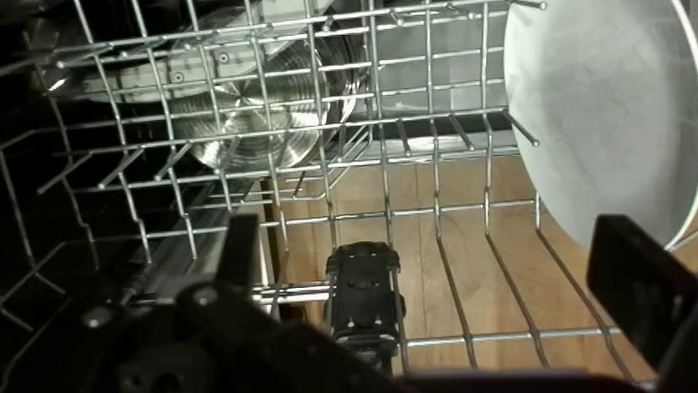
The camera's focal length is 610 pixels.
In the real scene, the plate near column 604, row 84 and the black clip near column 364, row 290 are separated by 8.3 inches, point to point.
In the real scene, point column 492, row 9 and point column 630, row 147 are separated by 5.9 inches, point to point.
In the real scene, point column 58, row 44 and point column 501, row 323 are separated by 39.2 inches, point to point.
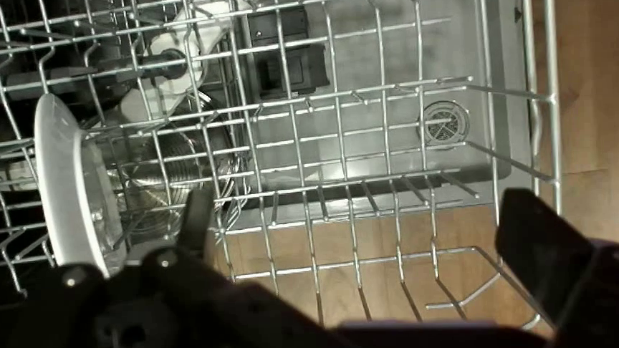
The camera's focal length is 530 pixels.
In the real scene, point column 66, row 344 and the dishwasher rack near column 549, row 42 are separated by 12.5 inches, point to point.
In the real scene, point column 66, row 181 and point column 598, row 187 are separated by 42.4 inches, point to point.
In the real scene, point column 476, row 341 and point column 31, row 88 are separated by 17.9 inches, point to point.
